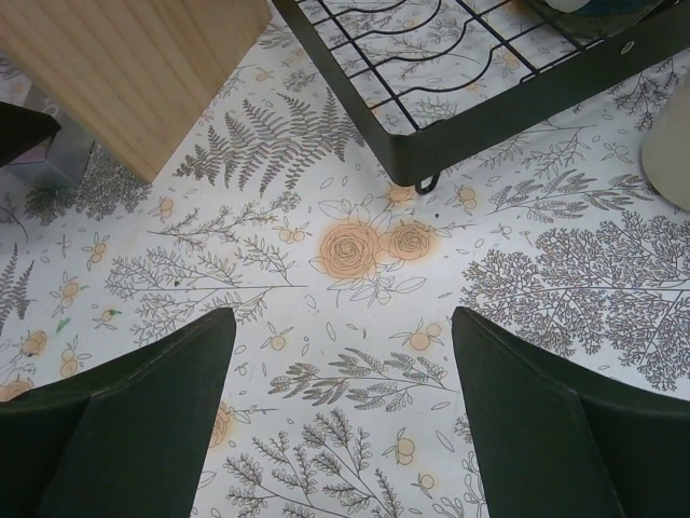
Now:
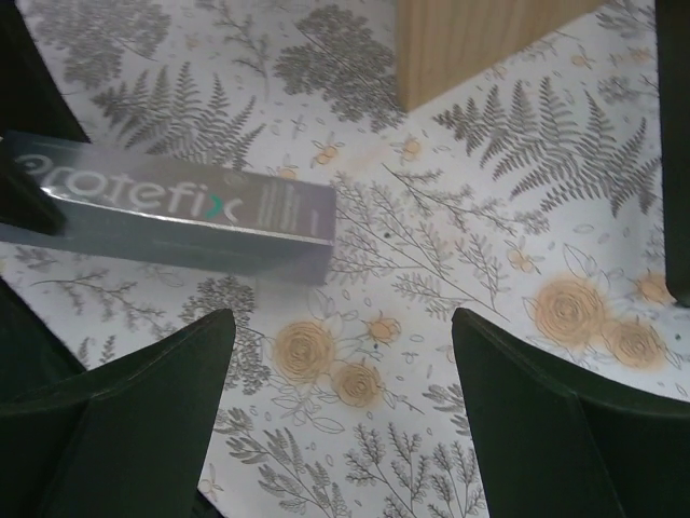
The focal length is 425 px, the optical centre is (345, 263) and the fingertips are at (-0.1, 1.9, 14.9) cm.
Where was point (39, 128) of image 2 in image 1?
out of view
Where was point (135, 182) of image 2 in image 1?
out of view
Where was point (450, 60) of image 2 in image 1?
[150, 126]
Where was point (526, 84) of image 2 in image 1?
[232, 112]
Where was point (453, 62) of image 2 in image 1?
[155, 125]
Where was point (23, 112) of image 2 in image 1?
out of view
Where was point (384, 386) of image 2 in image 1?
[232, 409]
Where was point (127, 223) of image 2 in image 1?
out of view
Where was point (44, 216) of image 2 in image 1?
out of view
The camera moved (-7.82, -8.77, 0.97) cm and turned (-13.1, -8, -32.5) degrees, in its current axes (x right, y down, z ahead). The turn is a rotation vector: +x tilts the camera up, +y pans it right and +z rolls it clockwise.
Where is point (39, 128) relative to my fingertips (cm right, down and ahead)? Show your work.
In image 1: out of view, so can't triangulate
Estimated depth ~ 21.0 cm
Right of the camera ~ -15.4 cm
Down from the camera ~ -6.8 cm
From the fingertips = (right, down, depth) - fingertips = (-15.4, -6.8, 21.0) - (-0.1, 1.9, 14.9) = (-15.3, -8.7, 6.1) cm
Would the fingertips close on that exact spot? no
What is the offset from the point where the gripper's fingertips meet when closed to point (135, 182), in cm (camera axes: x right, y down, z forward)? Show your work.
In image 1: out of view, so can't triangulate
Estimated depth ~ 20.4 cm
Right of the camera = (x - centre x) * depth / focal length = (135 - 345) * 20.4 / 425 = -10.1 cm
Down from the camera = (y - centre y) * depth / focal length = (182 - 263) * 20.4 / 425 = -3.9 cm
From the fingertips = (right, down, depth) - fingertips = (-10.1, -3.9, 20.4) - (-0.1, 1.9, 14.9) = (-10.0, -5.8, 5.5) cm
Would the fingertips close on that exact spot? no
